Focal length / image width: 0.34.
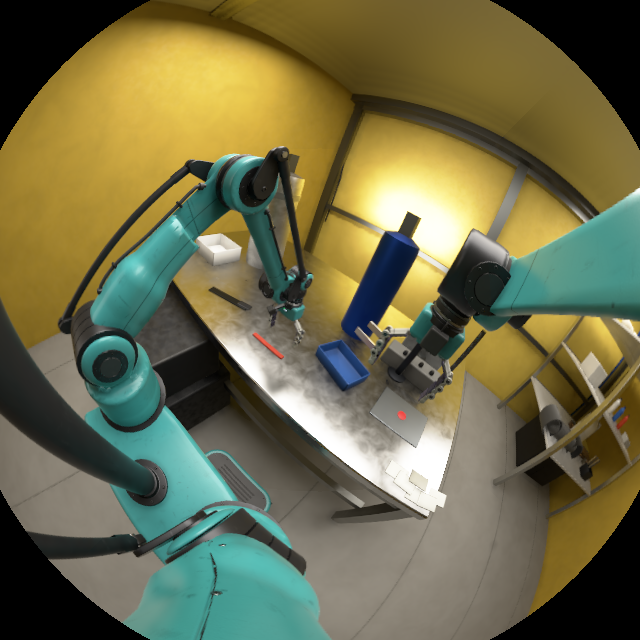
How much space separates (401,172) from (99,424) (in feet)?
11.73

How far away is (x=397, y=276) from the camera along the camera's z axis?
36.34 inches

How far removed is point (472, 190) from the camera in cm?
198.9

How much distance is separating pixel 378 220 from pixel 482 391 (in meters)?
3.06

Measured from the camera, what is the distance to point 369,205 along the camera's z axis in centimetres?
294.2

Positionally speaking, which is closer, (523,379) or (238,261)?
(238,261)

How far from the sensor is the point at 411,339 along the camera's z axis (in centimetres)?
119.0

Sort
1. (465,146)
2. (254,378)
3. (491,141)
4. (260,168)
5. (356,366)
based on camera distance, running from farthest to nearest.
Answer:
(465,146) > (491,141) > (356,366) > (254,378) > (260,168)

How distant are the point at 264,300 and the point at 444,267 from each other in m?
2.48

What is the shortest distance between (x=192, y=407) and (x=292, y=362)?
2.486ft

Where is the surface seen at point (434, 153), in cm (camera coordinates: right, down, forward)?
(155.4, -226.0, 206.6)

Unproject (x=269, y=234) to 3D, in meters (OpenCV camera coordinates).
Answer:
(-0.099, -0.168, 0.400)

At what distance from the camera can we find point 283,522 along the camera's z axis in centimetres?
92.0

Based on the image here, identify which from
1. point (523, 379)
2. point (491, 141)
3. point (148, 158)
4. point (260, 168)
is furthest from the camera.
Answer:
point (523, 379)

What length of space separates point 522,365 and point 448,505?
2.36 meters

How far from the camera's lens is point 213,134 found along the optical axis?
1.39 meters

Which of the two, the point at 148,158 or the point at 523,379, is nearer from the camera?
the point at 148,158

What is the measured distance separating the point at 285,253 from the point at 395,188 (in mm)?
2097

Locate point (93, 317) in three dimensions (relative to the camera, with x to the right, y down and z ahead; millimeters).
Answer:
(-316, -3, 187)

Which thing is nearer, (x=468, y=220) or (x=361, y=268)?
(x=468, y=220)

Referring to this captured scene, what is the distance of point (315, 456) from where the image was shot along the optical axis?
1.36m

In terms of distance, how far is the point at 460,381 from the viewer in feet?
3.80

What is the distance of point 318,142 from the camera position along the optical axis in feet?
7.81
